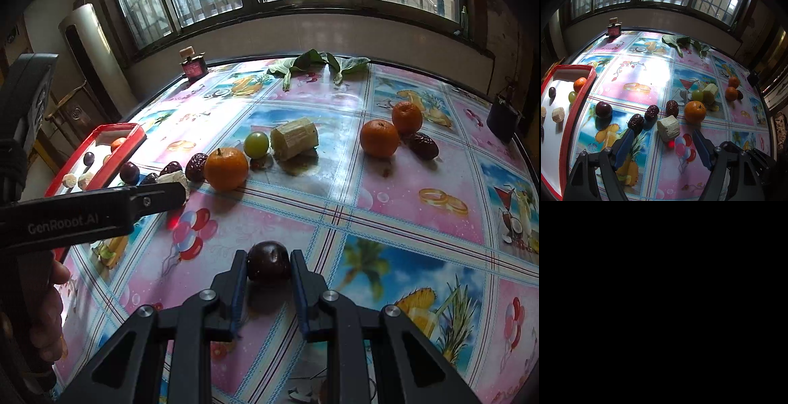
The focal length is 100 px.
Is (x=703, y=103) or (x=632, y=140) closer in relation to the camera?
(x=632, y=140)

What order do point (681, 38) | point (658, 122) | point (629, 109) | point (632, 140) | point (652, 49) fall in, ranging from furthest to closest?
1. point (681, 38)
2. point (652, 49)
3. point (629, 109)
4. point (658, 122)
5. point (632, 140)

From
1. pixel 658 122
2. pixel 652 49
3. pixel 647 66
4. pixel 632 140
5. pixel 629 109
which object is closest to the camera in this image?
pixel 632 140

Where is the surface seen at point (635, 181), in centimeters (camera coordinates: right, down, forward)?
(-4.0, 10.9, 9.8)

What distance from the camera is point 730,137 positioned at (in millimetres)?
155

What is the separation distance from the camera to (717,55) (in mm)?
325

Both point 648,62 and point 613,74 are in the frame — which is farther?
point 648,62

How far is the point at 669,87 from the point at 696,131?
0.350 ft

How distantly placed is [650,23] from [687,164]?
117.1 cm

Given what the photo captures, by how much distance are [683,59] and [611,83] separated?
0.204m

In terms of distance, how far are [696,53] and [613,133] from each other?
34.2 centimetres

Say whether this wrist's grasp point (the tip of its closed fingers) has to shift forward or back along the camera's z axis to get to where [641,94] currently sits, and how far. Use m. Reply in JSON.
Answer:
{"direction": "forward", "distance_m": 0.038}

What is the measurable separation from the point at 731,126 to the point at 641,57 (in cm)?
27.6

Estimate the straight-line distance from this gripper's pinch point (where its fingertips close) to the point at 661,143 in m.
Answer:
0.022

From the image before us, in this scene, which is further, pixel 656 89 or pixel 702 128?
pixel 656 89

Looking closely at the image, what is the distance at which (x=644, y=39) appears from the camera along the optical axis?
0.284 m

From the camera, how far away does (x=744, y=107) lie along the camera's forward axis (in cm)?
20.7

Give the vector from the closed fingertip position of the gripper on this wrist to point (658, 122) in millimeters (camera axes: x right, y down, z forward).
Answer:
(-6, -9, -2)

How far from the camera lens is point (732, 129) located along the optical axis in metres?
0.164

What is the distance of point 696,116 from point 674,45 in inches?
10.64

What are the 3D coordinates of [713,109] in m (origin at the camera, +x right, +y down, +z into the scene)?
(0.105, 0.011, 0.179)

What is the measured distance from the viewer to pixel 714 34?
29.87 inches

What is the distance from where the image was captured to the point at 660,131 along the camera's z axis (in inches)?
5.05

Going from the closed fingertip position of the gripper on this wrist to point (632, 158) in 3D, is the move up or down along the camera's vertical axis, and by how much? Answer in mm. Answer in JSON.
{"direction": "down", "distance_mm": 42}

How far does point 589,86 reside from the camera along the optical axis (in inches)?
5.93

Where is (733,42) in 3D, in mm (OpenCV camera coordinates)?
(884, -777, 766)

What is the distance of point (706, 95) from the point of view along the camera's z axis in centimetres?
17.0
